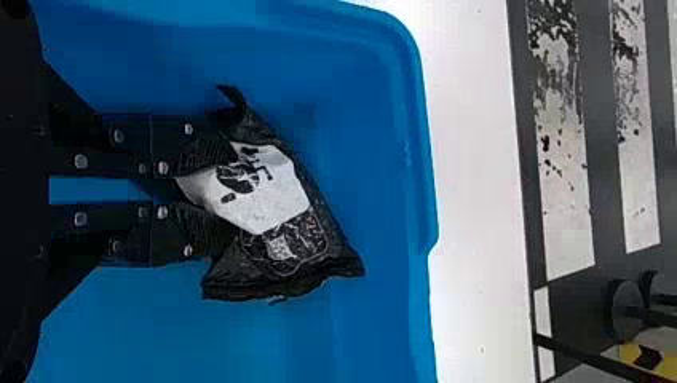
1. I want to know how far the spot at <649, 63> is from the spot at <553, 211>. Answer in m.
1.16
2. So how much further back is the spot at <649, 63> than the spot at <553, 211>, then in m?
0.37
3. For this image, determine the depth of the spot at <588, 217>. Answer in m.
1.63
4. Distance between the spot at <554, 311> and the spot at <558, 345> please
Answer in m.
0.14
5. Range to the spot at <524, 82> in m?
1.43
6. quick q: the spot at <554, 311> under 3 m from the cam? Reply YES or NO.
YES.
